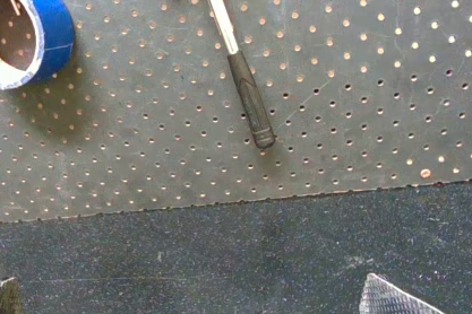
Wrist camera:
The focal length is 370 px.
**Teleop check: in the wrist view, should I jog up or down to line up with the hammer at (234, 58), and how far (mm)?**
Up by 8 millimetres.

**To grab the hammer at (234, 58), do I steer left or right?
(A) left
(B) right**
(B) right

